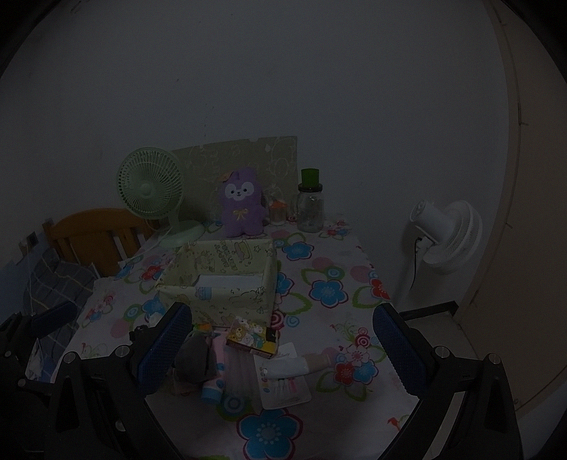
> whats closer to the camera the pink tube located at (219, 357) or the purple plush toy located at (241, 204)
The pink tube.
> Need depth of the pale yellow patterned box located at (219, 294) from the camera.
31.7 cm.
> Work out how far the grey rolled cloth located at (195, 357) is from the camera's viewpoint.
25.5 cm.
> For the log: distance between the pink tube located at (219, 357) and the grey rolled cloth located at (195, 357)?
4.8 cm.
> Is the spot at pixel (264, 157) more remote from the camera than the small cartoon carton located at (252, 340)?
Yes.
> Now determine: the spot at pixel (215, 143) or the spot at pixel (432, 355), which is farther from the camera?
The spot at pixel (215, 143).
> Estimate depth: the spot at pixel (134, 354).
6.2 cm.
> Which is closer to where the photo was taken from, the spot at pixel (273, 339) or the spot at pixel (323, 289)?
The spot at pixel (273, 339).
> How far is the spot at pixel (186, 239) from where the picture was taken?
65.3 cm.
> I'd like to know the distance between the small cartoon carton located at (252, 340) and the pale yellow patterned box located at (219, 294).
8.5 cm.
